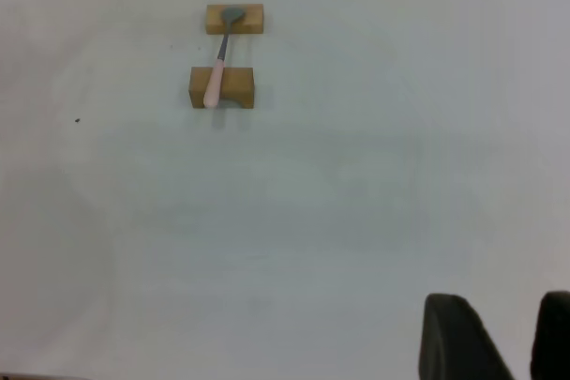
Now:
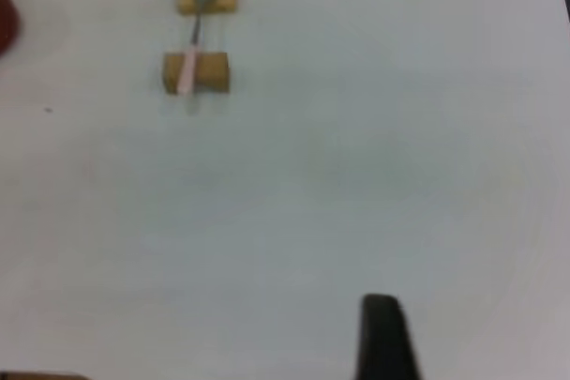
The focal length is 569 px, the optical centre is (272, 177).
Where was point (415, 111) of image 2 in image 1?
[441, 129]
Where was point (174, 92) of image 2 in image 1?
[201, 106]
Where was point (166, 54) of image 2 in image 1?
[193, 68]
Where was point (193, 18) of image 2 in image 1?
[221, 36]
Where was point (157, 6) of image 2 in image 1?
[186, 25]
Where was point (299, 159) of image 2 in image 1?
[323, 172]
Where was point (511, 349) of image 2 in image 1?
hidden
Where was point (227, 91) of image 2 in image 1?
[252, 107]
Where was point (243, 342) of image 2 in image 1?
[262, 354]
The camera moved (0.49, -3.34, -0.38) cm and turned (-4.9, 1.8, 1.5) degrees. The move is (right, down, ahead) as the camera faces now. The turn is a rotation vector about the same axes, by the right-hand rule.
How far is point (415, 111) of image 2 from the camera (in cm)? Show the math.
Same point in image 1: (441, 129)
Lens distortion: small
Corrected for the turn = (441, 129) rotated by (4.9, -1.8, -1.5) degrees = (422, 76)
Disparity in y = 76 − 111 = -35 px
Pixels from centre = 76 − 177 = -101 px
Depth = (focal length × move down − pixels from centre × move ahead) / disparity = (569 × (-3.34) − (-101) × (-0.38)) / (-35) = (-1900.46 − 38.38) / (-35) = -1938.84 / (-35) = 55.4 cm
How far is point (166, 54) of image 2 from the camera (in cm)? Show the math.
Same point in image 1: (193, 68)
Lens distortion: small
Corrected for the turn = (193, 68) rotated by (4.9, -1.8, -1.5) degrees = (169, 18)
Disparity in y = 18 − 54 = -36 px
Pixels from centre = 18 − 177 = -159 px
Depth = (focal length × move down − pixels from centre × move ahead) / disparity = (569 × (-3.34) − (-159) × (-0.38)) / (-36) = (-1900.46 − 60.42) / (-36) = -1960.88 / (-36) = 54.5 cm
